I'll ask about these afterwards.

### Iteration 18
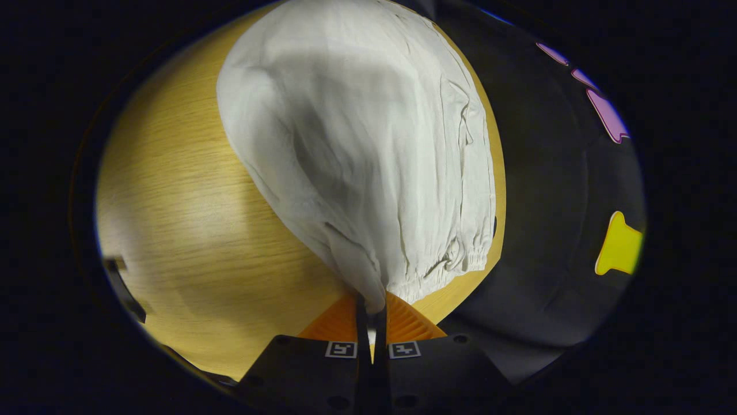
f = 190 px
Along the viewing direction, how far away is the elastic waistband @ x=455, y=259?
around 190 millimetres
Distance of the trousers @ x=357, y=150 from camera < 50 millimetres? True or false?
false
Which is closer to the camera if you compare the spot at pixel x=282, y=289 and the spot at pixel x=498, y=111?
the spot at pixel x=282, y=289

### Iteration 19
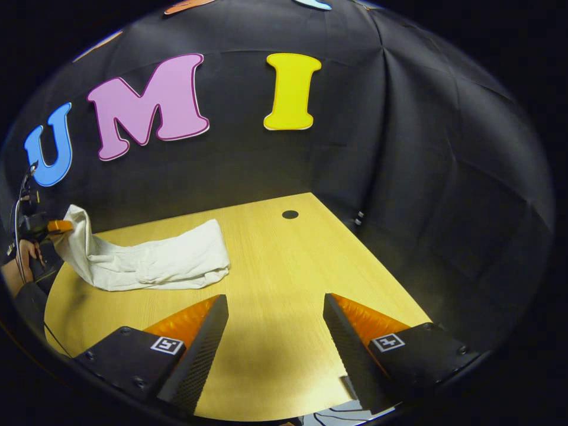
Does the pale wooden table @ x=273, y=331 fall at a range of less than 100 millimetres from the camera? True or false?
false

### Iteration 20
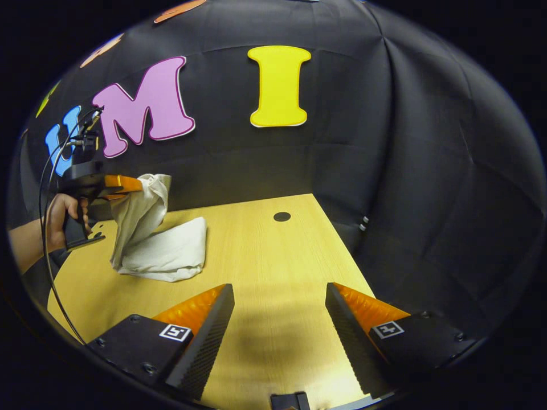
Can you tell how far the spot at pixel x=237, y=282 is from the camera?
around 366 millimetres
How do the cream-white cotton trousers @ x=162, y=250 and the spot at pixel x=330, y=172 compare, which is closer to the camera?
the cream-white cotton trousers @ x=162, y=250
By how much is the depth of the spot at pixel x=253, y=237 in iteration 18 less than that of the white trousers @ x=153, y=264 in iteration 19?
315 millimetres
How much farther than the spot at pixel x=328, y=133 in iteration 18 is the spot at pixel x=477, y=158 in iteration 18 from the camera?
around 126 millimetres
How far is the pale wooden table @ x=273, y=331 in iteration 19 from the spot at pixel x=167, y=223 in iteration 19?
around 575 millimetres
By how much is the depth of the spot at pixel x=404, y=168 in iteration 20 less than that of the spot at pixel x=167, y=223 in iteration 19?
171 millimetres
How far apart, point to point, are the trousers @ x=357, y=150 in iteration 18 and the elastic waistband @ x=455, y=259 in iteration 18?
around 169 millimetres
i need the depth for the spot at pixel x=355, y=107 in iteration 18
around 108 millimetres
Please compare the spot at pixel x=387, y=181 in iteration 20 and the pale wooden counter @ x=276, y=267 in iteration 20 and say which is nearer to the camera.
the pale wooden counter @ x=276, y=267 in iteration 20
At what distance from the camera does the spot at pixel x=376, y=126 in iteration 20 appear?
around 479 millimetres
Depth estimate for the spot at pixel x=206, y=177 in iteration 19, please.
around 570 millimetres
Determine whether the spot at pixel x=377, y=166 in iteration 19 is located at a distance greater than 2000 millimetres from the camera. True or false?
false
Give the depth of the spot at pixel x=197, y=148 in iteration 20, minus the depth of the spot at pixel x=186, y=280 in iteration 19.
99 millimetres
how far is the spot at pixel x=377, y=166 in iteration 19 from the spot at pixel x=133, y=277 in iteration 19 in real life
around 938 millimetres
